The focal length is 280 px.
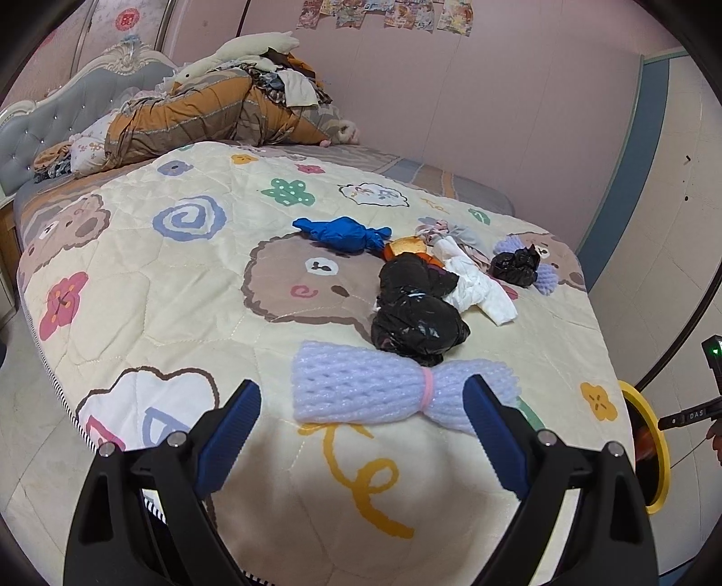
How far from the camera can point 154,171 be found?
38.2 cm

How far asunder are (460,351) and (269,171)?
0.478m

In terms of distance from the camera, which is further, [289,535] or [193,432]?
[289,535]

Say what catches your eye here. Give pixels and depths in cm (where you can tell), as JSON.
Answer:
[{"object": "lilac foam net", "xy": [384, 395]}, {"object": "bed", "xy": [180, 293], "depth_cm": 20.8}]

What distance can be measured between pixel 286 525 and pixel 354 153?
1.518 meters

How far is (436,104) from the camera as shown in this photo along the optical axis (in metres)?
1.315

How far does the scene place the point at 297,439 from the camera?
0.442 ft

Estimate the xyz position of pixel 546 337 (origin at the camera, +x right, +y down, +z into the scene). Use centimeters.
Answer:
(23.1, 3.8, 29.0)

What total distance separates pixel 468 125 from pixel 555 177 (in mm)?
629

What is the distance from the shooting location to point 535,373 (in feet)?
0.766

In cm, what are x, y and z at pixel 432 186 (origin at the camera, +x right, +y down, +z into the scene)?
(29.8, -50.0, 104.9)

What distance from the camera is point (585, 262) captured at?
1301 millimetres

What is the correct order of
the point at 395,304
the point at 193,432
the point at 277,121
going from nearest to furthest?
1. the point at 193,432
2. the point at 395,304
3. the point at 277,121

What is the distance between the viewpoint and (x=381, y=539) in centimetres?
10.3

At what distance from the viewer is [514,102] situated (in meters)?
1.118

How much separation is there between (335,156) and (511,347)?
1166 mm

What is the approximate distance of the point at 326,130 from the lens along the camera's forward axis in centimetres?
126.4

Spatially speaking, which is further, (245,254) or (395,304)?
(245,254)
